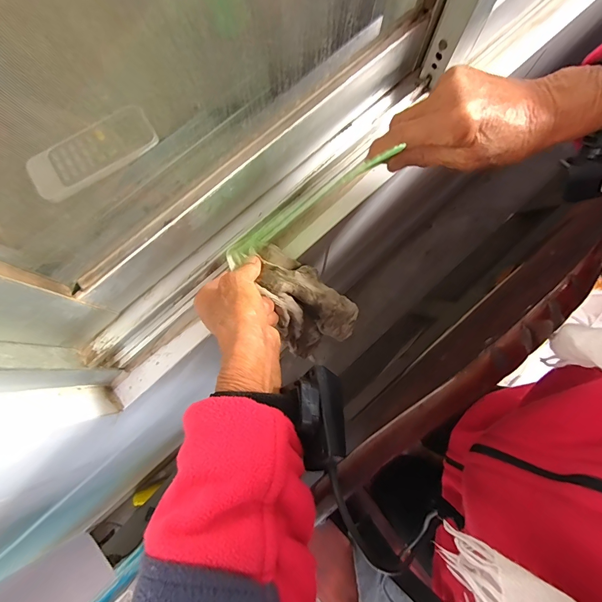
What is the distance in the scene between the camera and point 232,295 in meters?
0.273

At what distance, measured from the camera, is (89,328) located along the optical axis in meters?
0.336

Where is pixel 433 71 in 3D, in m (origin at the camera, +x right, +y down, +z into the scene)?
(0.145, -0.250, 0.378)

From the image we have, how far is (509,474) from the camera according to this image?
262 millimetres

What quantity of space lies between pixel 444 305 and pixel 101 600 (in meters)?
0.972

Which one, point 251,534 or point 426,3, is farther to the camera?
point 426,3

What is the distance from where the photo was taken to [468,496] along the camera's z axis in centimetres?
28.2

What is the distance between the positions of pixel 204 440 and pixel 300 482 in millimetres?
66

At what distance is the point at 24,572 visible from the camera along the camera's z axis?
1.053 feet

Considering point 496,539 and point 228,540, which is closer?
point 228,540

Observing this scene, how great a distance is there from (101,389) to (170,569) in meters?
0.206

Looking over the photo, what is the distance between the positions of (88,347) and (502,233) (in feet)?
4.053

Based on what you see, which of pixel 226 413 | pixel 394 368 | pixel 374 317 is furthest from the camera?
pixel 374 317

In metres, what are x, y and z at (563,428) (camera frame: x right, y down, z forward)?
(0.188, 0.091, 0.249)

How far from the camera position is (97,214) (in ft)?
1.191

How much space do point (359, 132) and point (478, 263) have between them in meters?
0.928

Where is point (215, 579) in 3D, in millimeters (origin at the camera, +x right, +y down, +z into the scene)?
(-44, 143, 179)

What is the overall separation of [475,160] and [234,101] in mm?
297

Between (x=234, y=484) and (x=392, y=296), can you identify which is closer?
(x=234, y=484)

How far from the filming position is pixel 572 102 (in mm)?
236

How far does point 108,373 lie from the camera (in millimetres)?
327

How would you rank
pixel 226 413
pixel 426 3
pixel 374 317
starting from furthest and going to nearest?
pixel 374 317 → pixel 426 3 → pixel 226 413

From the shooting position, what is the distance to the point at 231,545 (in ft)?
0.614
